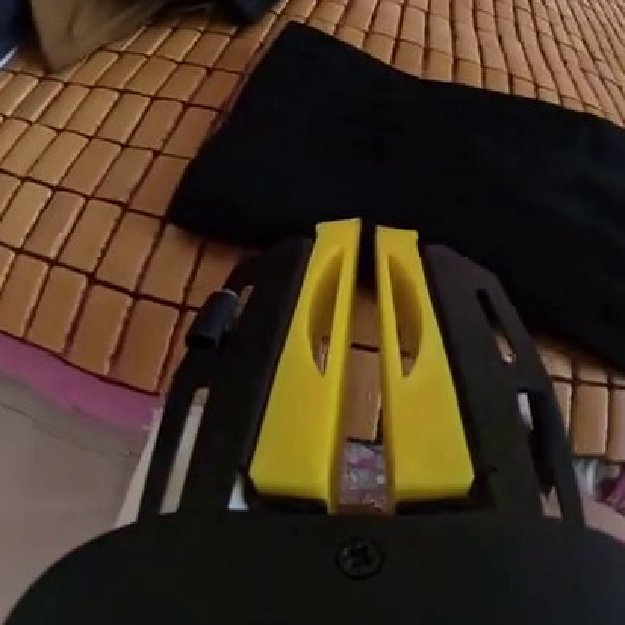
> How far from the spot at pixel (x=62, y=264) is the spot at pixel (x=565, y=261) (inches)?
10.4 inches
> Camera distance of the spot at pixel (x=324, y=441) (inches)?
2.8 inches
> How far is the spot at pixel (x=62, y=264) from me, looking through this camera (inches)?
7.6 inches
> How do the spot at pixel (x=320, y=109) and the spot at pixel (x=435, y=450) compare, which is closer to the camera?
the spot at pixel (x=435, y=450)
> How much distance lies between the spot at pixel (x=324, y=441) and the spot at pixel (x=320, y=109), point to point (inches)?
8.2 inches
